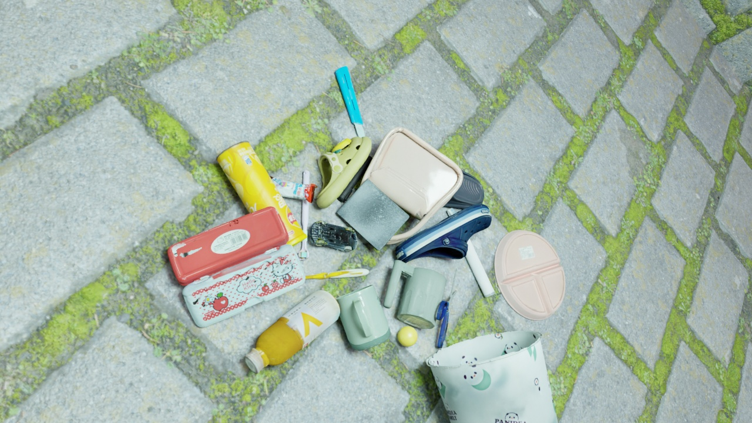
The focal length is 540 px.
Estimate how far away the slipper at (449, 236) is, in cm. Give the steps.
Edge pixels: (395, 258), (489, 208)
True size parallel to the image plane ≈ 23.0 cm
Size in the image = √((489 − 395)² + (258 − 208)²) = 106 px
Distance = focal length × true size / size in the image = 540 × 23.0 / 106 = 117.2 cm
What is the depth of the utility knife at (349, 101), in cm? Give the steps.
Edge pixels: (340, 67), (359, 137)
True size parallel to the image plane ≈ 16.3 cm
Size in the image = √((359 − 340)² + (137 − 67)²) = 73 px
Distance = focal length × true size / size in the image = 540 × 16.3 / 73 = 120.6 cm
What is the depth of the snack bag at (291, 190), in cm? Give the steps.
Edge pixels: (271, 179), (316, 186)
True size parallel to the image plane ≈ 8.9 cm
Size in the image = √((316 − 271)² + (186 − 179)²) = 46 px
Distance = focal length × true size / size in the image = 540 × 8.9 / 46 = 104.5 cm
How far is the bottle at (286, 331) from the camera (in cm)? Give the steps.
Edge pixels: (248, 367), (335, 298)
True size parallel to the image plane ≈ 19.6 cm
Size in the image = √((335 − 248)² + (367 − 298)²) = 111 px
Distance = focal length × true size / size in the image = 540 × 19.6 / 111 = 95.4 cm
